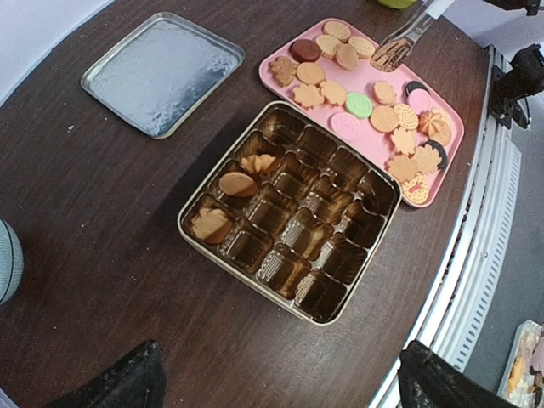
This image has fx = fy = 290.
In which vertical direction, as seen in the image, should the gripper move to get farther from the ridged tan cookie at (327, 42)? -> Down.
The gripper should back off from the tray at (303, 240); which way should it move sideways? -> Left.
If the ridged tan cookie were slid to the tray at (303, 240), which way would it move in the image, down or up? -> Down.
For avoiding the ridged tan cookie, which lateral direction is correct for the gripper? -> Left.
